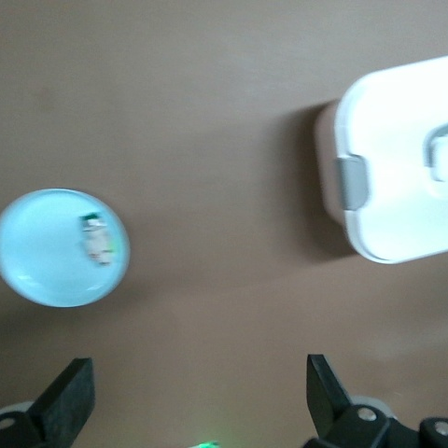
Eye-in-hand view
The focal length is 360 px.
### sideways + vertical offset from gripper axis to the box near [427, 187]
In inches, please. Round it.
Right 10 inches, then up 3 inches.

